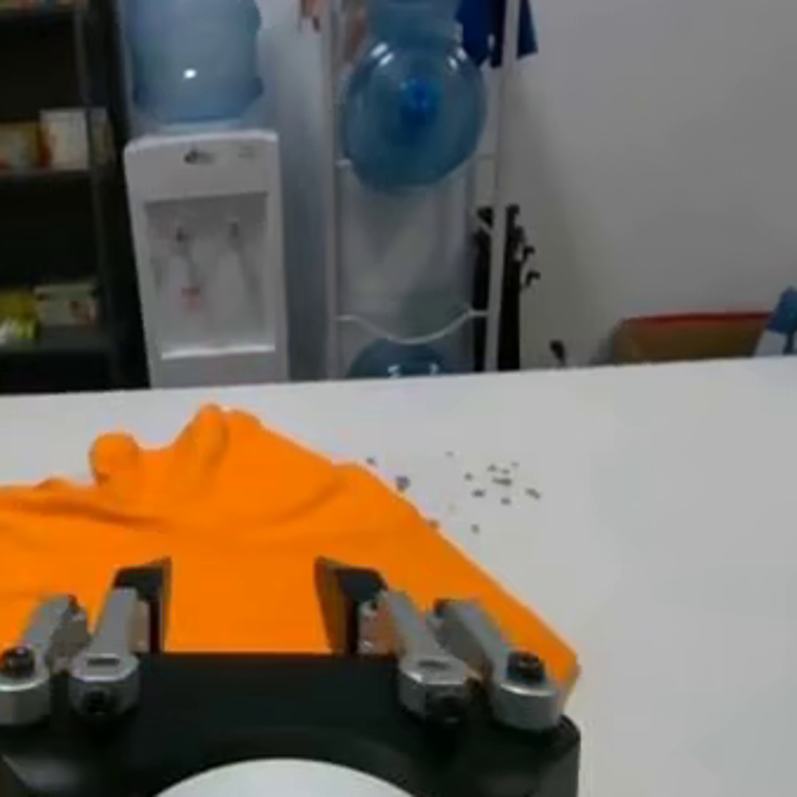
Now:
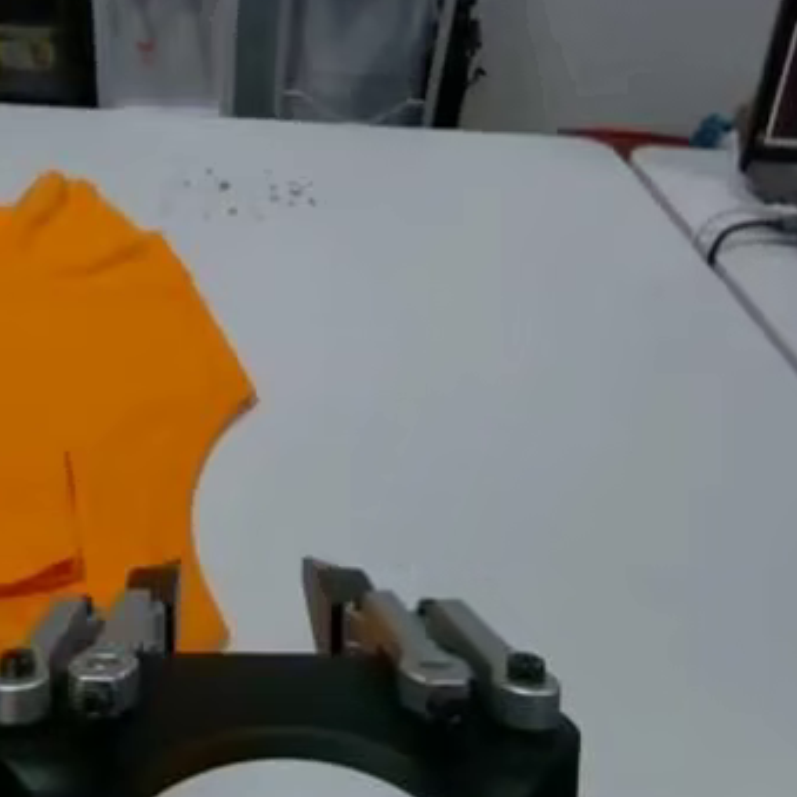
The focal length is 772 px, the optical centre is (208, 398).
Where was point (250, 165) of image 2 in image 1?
[420, 446]
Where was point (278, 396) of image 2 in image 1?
out of view
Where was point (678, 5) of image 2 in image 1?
[721, 190]
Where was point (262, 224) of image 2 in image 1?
[486, 544]
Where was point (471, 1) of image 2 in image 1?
[514, 210]
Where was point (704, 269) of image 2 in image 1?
out of view
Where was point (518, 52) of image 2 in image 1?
[566, 252]
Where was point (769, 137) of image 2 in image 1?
out of view
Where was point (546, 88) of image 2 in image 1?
[601, 281]
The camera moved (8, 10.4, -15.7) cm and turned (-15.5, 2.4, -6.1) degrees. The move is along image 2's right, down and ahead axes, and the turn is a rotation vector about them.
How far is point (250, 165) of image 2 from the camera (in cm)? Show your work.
In image 1: (420, 446)
Lens distortion: small
Without the rotation = (420, 446) rotated by (15.5, -2.4, 6.1) degrees = (393, 257)
Disparity in x = 393 - 250 = 143 px
Pixels from centre = 393 - 208 = 185 px
Depth = (focal length * move right - pixels from centre * move ahead) / disparity = (772 * 8 - 185 * (-15.7)) / 143 = (6176 - (-2904.5)) / 143 = 9080.5 / 143 = 63.5 cm
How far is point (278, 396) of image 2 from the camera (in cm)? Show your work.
In image 1: out of view, so can't triangulate
Depth ~ 39.9 cm
